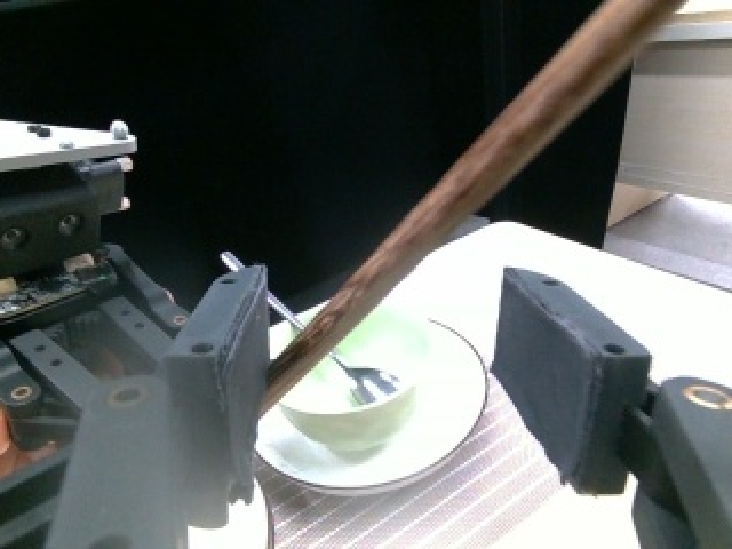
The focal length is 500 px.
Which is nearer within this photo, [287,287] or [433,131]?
[287,287]

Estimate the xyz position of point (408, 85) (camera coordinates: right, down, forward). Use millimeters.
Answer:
(133, -602, 1588)

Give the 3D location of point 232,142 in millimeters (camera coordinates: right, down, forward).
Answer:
(-354, -347, 1291)

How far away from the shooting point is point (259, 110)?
1304 mm

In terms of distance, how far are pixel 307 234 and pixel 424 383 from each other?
4.130 ft

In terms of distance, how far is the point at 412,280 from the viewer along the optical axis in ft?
1.82

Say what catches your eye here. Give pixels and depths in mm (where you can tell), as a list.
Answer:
- chopstick (495,147)
- saucer (451,401): 366 mm
- small green bowl (344,424): 302 mm

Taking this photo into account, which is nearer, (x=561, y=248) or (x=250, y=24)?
(x=561, y=248)

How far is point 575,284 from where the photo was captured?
495 mm

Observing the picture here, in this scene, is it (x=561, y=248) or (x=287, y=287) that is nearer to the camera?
(x=561, y=248)

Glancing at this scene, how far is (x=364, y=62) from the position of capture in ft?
4.79

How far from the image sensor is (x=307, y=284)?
161.1 cm

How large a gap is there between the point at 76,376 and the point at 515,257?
483 millimetres

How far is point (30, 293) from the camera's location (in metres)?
0.17

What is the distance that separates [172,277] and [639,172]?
4.745ft

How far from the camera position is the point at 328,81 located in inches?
55.29

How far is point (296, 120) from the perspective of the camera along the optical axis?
4.543 ft

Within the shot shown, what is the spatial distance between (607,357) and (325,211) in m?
1.51
